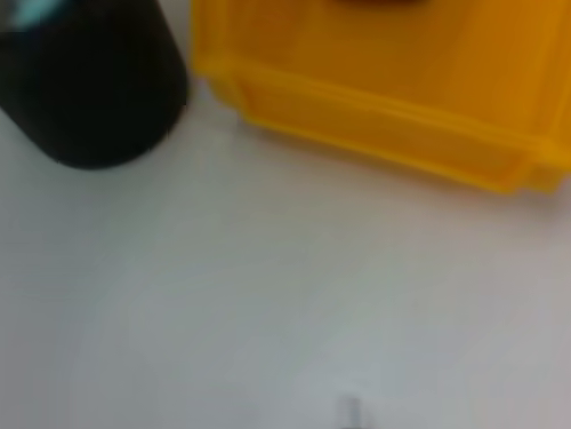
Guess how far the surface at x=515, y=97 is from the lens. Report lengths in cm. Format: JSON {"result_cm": 29.8}
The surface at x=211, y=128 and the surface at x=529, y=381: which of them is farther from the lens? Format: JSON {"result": "surface at x=211, y=128"}
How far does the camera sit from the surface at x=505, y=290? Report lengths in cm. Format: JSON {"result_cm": 27.6}
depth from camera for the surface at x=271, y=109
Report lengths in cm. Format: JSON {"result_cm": 27.5}
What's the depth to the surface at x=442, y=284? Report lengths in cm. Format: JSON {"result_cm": 27.9}
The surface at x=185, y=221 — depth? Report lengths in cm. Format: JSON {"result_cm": 30.1}
